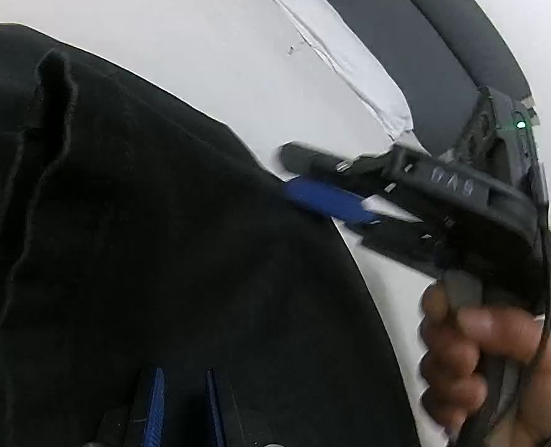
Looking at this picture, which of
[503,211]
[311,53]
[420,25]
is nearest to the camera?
[503,211]

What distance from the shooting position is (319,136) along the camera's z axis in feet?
1.579

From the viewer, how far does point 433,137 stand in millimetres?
1572

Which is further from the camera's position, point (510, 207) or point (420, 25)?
point (420, 25)

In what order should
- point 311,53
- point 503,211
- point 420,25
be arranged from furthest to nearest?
point 420,25 → point 311,53 → point 503,211

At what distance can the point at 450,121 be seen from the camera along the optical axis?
152.8 cm

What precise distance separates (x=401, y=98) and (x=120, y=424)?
1361 millimetres

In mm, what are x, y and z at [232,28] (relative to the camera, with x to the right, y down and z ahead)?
(-45, -280, 498)

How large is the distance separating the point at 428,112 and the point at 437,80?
6.10 inches

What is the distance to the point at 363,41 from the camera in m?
1.475

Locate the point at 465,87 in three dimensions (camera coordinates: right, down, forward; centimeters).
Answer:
(84.8, -60.5, 146.0)

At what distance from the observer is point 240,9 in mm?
627

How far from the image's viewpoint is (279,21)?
2.799 ft

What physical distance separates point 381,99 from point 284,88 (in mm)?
716

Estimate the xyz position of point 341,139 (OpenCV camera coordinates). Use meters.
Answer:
(0.103, -0.127, 0.570)

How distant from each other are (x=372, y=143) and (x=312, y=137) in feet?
1.116

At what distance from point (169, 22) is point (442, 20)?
1.488 metres

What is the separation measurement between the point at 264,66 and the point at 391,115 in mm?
732

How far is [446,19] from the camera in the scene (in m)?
1.363

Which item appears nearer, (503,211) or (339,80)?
(503,211)

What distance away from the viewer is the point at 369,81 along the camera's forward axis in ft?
3.618

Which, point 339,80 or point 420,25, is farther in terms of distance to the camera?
point 420,25

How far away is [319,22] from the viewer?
1.102 metres
